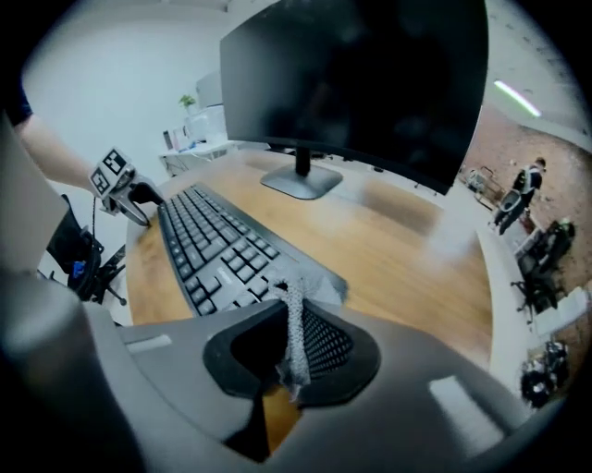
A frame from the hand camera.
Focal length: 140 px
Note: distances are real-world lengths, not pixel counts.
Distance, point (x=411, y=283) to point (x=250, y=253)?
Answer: Estimated: 8.8 inches.
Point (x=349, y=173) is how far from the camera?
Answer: Maybe 15.8 inches.
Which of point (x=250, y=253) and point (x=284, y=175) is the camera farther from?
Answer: Farther: point (x=284, y=175)
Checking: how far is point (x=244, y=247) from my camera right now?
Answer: About 7.1 inches.
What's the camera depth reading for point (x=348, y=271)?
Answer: It's about 6.9 inches away.
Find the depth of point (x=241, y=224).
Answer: It's 8.3 inches away.
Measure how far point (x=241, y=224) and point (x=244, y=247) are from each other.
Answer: I get 1.8 inches.
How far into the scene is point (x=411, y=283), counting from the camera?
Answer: I'd estimate 6.1 inches.
